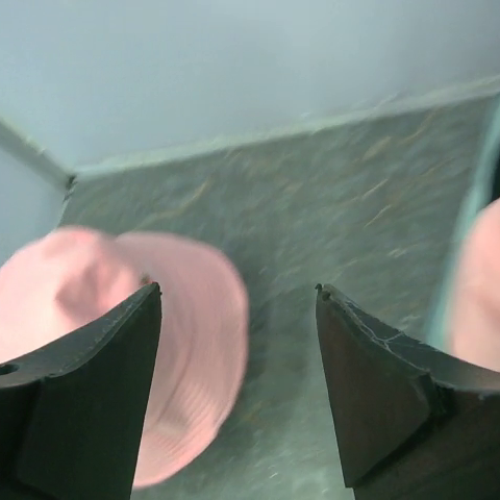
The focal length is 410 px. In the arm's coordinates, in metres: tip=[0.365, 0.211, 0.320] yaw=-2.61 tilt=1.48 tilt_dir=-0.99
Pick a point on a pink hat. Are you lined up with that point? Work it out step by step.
Pink hat: pixel (60, 281)
Where the gripper would land if it went straight down: (390, 428)
Offset right in the image ≈ -0.170 m
Offset up in the image ≈ 0.073 m
Image right, in the arm's axes = (cos(yaw), sin(yaw)) = (cos(-2.61), sin(-2.61)) = (-0.862, -0.507)
Image up, in the arm's axes = (-sin(yaw), cos(yaw)) = (0.507, -0.862)
Move = offset right · image right + offset up · image up = -0.170 · (-0.862, -0.507) + 0.073 · (0.507, -0.862) = (0.184, 0.023) m
Goal = tip + move = (0.365, 0.211) + (0.184, 0.023) = (0.549, 0.234) m
Length of the move = √(0.184² + 0.023²) = 0.185 m
Lined up (within 0.02 m)? 0.185 ≥ 0.02, so no
